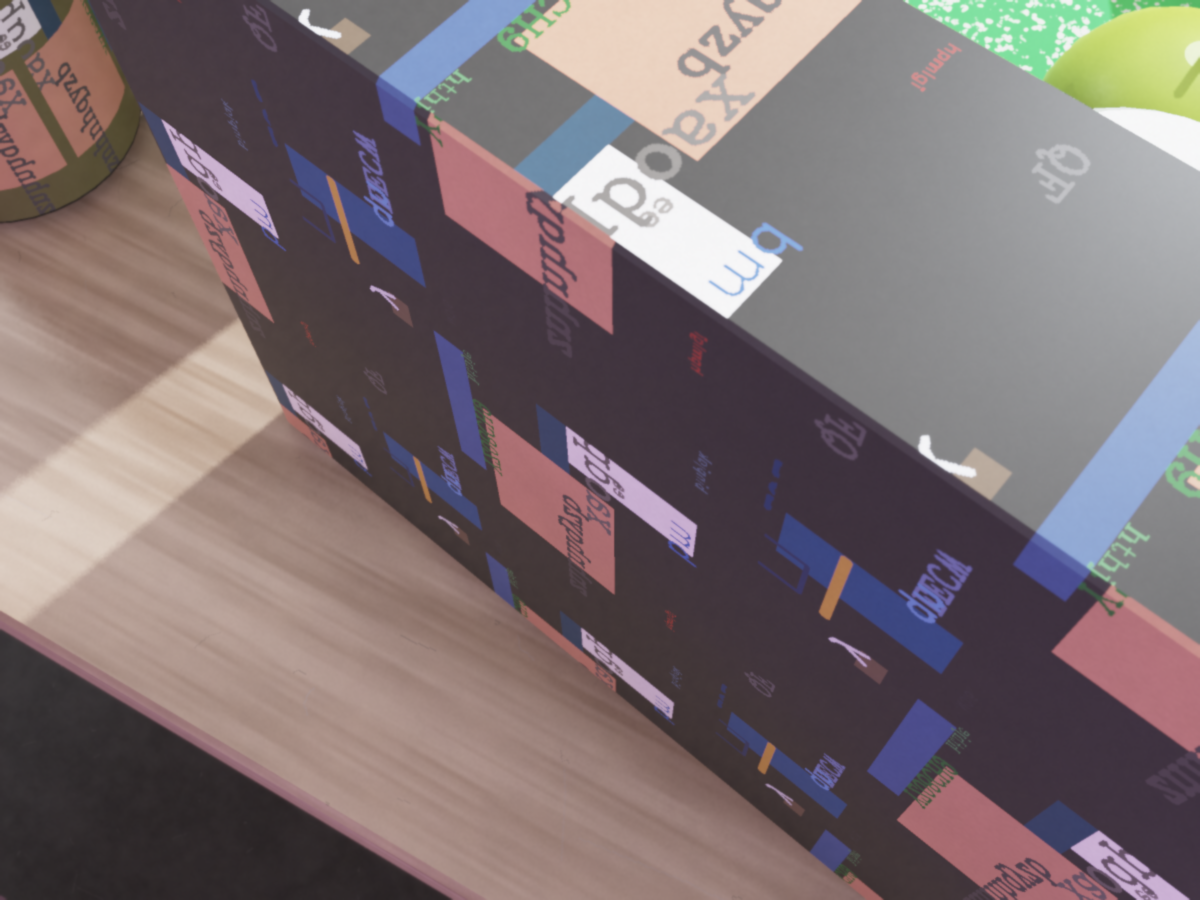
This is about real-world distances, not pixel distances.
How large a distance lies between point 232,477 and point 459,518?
81 mm

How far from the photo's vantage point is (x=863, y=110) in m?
0.170

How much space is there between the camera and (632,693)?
1.046ft

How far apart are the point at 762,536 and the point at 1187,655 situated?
67mm

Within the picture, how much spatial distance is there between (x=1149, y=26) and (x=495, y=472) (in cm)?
21.2

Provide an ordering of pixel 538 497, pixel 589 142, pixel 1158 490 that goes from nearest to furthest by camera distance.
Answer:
pixel 1158 490 → pixel 589 142 → pixel 538 497

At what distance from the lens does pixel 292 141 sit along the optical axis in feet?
0.689

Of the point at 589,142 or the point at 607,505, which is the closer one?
the point at 589,142

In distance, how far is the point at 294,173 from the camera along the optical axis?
220 millimetres

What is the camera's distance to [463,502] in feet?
0.979

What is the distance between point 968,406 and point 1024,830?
8.9cm

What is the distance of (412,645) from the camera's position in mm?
337

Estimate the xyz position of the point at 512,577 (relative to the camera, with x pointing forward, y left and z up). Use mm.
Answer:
(318, 21, -30)

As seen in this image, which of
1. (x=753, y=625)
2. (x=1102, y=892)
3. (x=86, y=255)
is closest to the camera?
(x=1102, y=892)

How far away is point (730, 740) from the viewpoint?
289mm

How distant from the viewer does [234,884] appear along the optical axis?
1.098m

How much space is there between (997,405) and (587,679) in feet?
0.647

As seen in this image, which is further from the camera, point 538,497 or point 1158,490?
point 538,497

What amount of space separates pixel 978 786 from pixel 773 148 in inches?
4.14

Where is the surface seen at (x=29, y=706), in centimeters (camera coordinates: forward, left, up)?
(116.7, 49.7, -22.3)

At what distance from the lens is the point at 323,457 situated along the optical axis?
36.1 cm

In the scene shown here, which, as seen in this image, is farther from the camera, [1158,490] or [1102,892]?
[1102,892]

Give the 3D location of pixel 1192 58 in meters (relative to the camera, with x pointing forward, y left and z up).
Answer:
(0.334, -0.148, 0.098)
